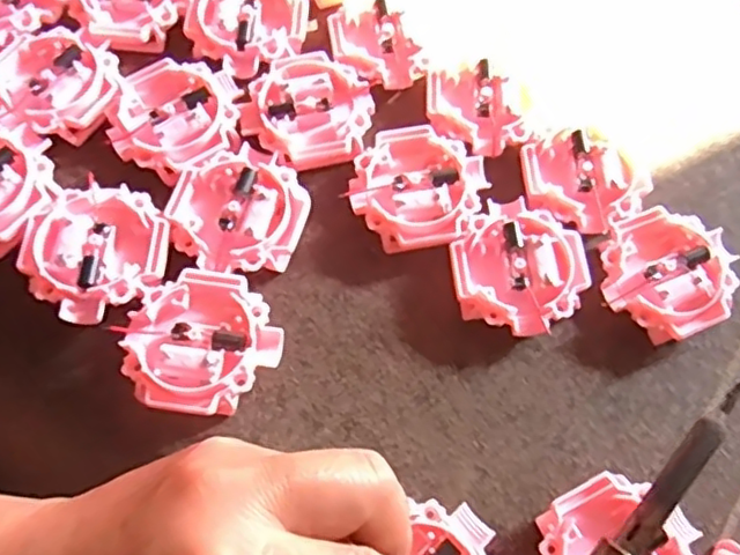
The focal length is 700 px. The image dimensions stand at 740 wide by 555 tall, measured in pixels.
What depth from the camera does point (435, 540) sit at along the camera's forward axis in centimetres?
23.2

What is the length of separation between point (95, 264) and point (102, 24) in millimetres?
119

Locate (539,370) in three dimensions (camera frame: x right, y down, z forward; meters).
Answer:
(0.066, 0.036, 0.268)

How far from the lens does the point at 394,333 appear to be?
10.75 inches

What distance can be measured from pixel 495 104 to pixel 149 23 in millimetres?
158

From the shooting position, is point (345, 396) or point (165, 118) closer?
point (345, 396)

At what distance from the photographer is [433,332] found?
273 mm

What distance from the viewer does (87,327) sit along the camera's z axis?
26.9 centimetres

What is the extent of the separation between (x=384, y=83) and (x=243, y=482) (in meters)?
0.19

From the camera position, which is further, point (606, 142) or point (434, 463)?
point (606, 142)

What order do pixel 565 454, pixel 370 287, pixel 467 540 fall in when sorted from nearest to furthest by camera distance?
1. pixel 467 540
2. pixel 565 454
3. pixel 370 287

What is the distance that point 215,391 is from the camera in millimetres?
250

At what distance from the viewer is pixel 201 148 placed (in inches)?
11.44

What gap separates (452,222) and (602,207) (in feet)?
0.21

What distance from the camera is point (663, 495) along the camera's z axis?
180 millimetres

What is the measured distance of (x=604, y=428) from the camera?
0.853 feet

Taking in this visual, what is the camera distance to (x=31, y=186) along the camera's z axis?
0.28 meters

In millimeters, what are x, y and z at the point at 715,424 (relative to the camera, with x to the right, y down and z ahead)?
(93, 40, 182)

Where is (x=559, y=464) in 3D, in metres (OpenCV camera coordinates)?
(0.070, 0.069, 0.255)

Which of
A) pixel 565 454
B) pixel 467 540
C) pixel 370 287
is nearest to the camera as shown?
pixel 467 540

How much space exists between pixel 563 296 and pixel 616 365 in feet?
0.12

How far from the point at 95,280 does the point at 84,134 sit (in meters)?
0.07

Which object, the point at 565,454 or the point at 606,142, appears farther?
the point at 606,142
